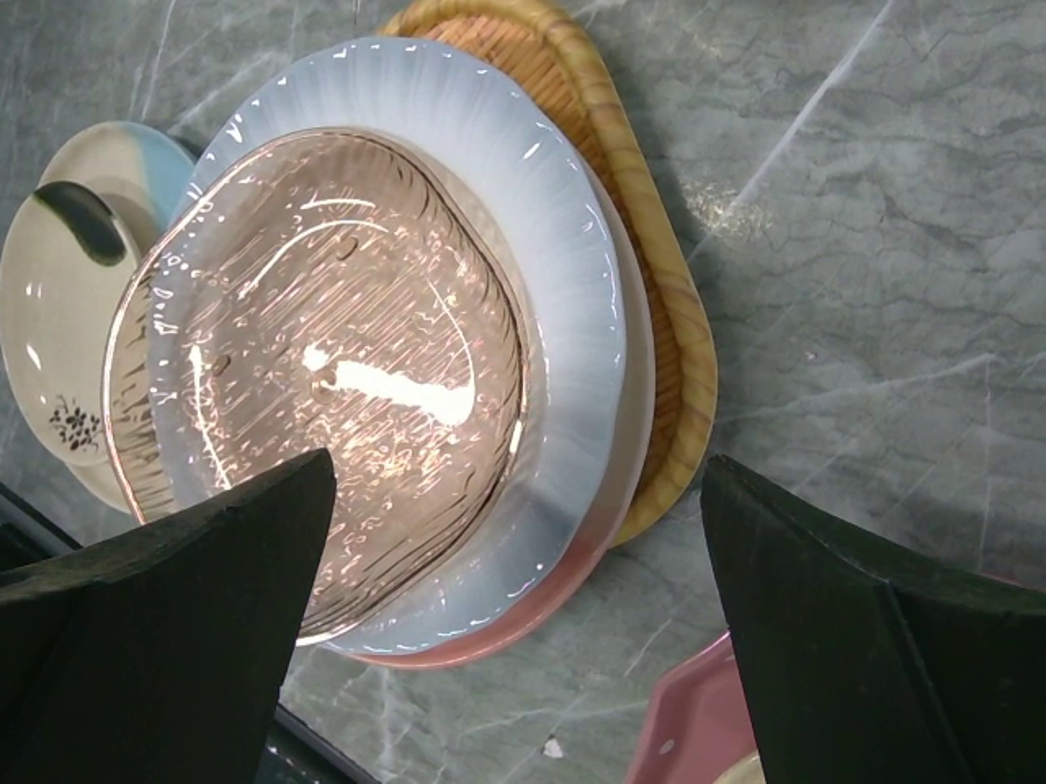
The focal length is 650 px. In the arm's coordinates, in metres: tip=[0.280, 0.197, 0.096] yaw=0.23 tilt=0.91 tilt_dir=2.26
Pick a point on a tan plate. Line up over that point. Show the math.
Tan plate: at (528, 40)
Going straight down, the gripper lands at: (545, 456)
Gap right in the image: about -0.031 m
Gap up in the image: about 0.125 m
Image right, in the arm's axes = (cos(yaw), sin(yaw)) = (cos(0.23), sin(0.23)) = (0.974, 0.228)
Image up, in the arm's axes = (-sin(yaw), cos(yaw)) = (-0.228, 0.974)
Move = gap right * image right + gap up * image up = -0.031 * (0.974, 0.228) + 0.125 * (-0.228, 0.974) = (-0.059, 0.115) m
Target = tip + move = (0.280, 0.197) + (-0.059, 0.115) = (0.221, 0.312) m
Distance to move = sqrt((-0.059)^2 + 0.115^2) = 0.129 m
Lined up already (within 0.02 m)? 0.129 >= 0.02, so no
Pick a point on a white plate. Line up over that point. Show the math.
White plate: at (422, 93)
Going straight down, the gripper lands at: (545, 456)
Gap right in the image: about -0.043 m
Gap up in the image: about 0.098 m
Image right, in the arm's axes = (cos(yaw), sin(yaw)) = (cos(0.23), sin(0.23)) = (0.974, 0.228)
Image up, in the arm's axes = (-sin(yaw), cos(yaw)) = (-0.228, 0.974)
Move = gap right * image right + gap up * image up = -0.043 * (0.974, 0.228) + 0.098 * (-0.228, 0.974) = (-0.064, 0.086) m
Target = tip + move = (0.280, 0.197) + (-0.064, 0.086) = (0.216, 0.283) m
Distance to move = sqrt((-0.064)^2 + 0.086^2) = 0.107 m
Lined up already (within 0.02 m)? 0.107 >= 0.02, so no
